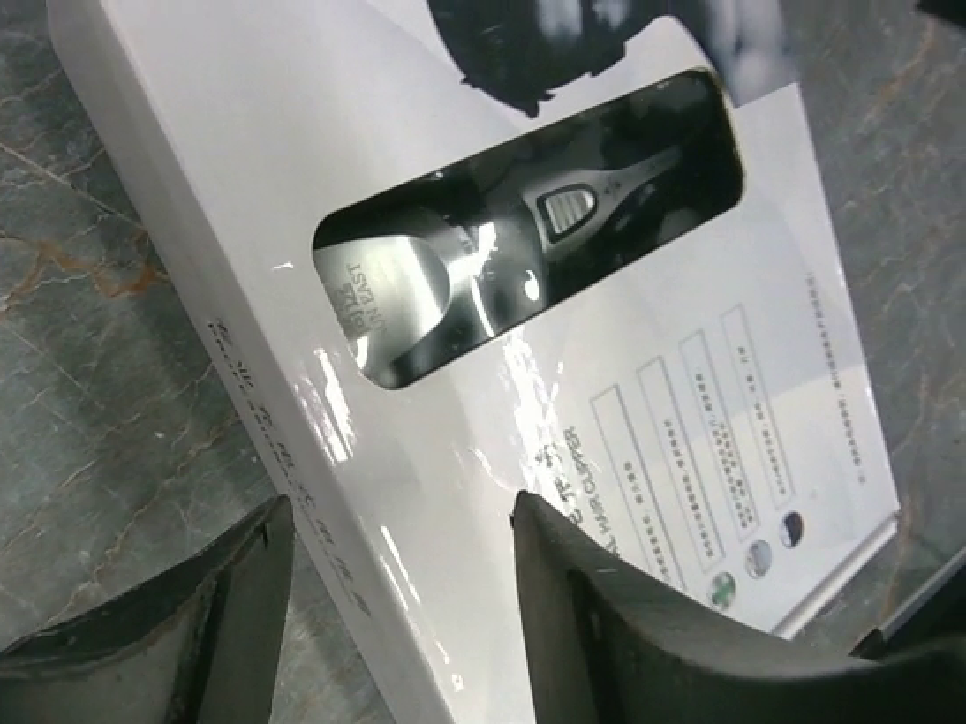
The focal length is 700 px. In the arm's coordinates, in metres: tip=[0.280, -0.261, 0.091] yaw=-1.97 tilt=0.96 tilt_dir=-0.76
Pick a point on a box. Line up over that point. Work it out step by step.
Box: pixel (493, 251)
Spot straight below the gripper: (366, 503)
Offset right in the picture ≈ 0.035 m
Offset up in the picture ≈ 0.064 m
Picture right, in the arm's axes = (cos(yaw), sin(yaw)) = (cos(-1.97), sin(-1.97)) = (-0.389, -0.921)
Picture up, in the arm's axes = (-sin(yaw), cos(yaw)) = (0.921, -0.389)
Move = offset right * picture right + offset up * picture up = 0.035 * (-0.389, -0.921) + 0.064 * (0.921, -0.389) = (0.045, -0.057) m
Goal = tip + move = (0.280, -0.261) + (0.045, -0.057) = (0.325, -0.318) m
Length of the move = sqrt(0.045^2 + (-0.057)^2) = 0.073 m
Already lined up (within 0.02 m)? 0.073 >= 0.02, so no
